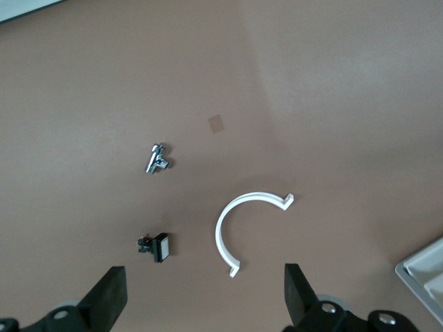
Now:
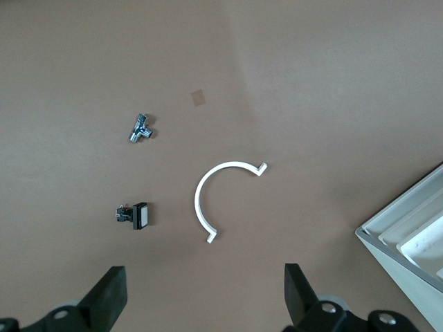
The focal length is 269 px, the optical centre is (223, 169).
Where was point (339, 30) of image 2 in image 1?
[382, 37]
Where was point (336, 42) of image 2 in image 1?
[378, 52]
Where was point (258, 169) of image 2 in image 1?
[284, 200]
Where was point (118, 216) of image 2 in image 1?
[139, 247]
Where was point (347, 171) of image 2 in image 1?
[387, 202]
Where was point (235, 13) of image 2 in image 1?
[256, 25]
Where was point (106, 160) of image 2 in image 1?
[124, 191]
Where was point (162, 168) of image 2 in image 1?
[181, 199]
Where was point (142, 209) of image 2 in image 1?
[162, 242]
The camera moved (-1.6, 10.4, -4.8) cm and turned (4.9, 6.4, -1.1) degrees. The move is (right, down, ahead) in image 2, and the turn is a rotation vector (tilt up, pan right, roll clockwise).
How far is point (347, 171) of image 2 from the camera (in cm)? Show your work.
Same point in image 1: (387, 202)
Lens distortion: small
With the camera's turn undone = (387, 202) rotated by (-4.9, -6.4, 1.1) degrees = (349, 226)
Shift in y = 226 - 171 = 55 px
Pixels from centre = 226 - 169 = 57 px
Depth = (focal length × move down - pixels from centre × move ahead) / shift = (269 × 10.4 - 57 × (-4.8)) / 55 = (2797.6 - (-273.6)) / 55 = 3071.2 / 55 = 55.8 cm
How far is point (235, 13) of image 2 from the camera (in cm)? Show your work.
Same point in image 1: (256, 25)
Lens distortion: small
With the camera's turn undone = (256, 25) rotated by (-4.9, -6.4, 1.1) degrees = (227, 55)
Shift in y = 55 - 13 = 42 px
Pixels from centre = 55 - 169 = -114 px
Depth = (focal length × move down - pixels from centre × move ahead) / shift = (269 × 10.4 - (-114) × (-4.8)) / 42 = (2797.6 - 547.2) / 42 = 2250.4 / 42 = 53.6 cm
